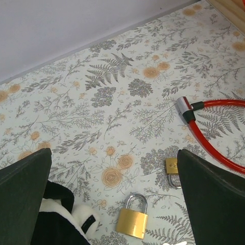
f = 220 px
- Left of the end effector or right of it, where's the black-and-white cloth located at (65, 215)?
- Easy: left.
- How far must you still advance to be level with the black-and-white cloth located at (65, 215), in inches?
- About 1.1 inches.
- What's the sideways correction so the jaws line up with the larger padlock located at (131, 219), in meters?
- Maybe 0.026 meters to the right.
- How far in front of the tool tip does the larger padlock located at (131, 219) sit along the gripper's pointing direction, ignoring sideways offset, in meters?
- I'd say 0.033 meters.
